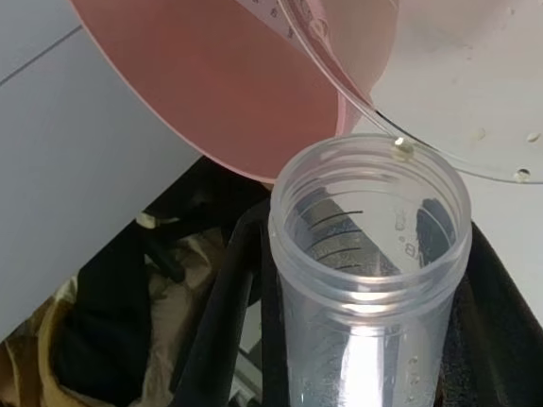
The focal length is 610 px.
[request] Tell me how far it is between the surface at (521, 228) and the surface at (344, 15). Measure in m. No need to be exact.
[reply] roughly 0.16 m
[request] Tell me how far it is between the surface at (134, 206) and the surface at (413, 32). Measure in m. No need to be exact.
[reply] roughly 0.58 m
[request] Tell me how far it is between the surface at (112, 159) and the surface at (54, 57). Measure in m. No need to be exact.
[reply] roughly 0.21 m
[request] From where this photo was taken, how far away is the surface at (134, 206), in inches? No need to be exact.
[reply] roughly 31 in
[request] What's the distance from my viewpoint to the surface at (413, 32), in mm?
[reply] roughly 261 mm
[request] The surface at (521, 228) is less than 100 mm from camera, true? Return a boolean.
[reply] false
